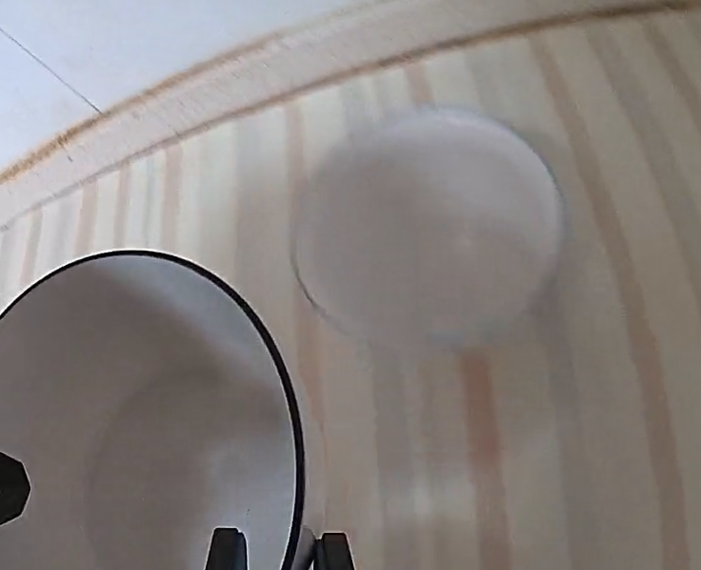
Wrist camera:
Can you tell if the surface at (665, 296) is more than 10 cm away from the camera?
yes
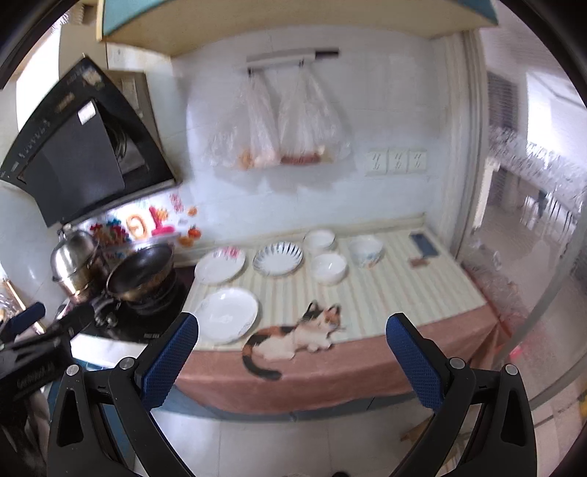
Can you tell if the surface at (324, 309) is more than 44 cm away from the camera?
yes
